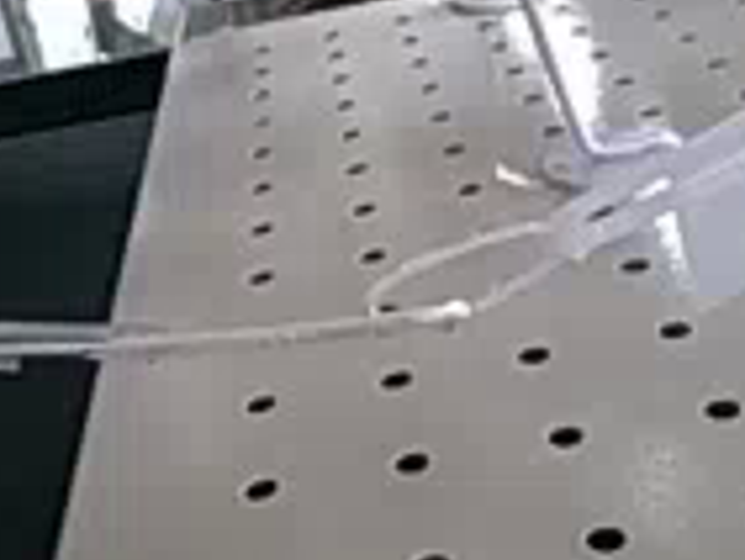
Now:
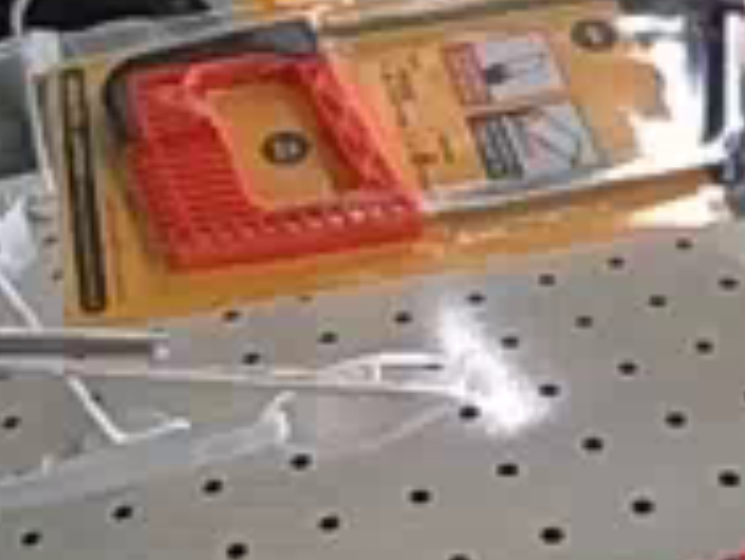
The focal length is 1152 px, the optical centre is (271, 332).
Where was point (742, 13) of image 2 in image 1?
out of view
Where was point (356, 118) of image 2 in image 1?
out of view
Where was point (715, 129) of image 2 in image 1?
out of view
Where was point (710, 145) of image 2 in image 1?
out of view
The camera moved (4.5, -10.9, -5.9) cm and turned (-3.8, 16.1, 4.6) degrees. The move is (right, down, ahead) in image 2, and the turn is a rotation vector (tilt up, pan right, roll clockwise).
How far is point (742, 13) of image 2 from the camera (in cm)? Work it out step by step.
Match in image 1: out of view, so can't triangulate
Depth by eye ≈ 36.3 cm
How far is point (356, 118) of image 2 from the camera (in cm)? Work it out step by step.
Match in image 1: out of view, so can't triangulate
Depth by eye ≈ 34.9 cm
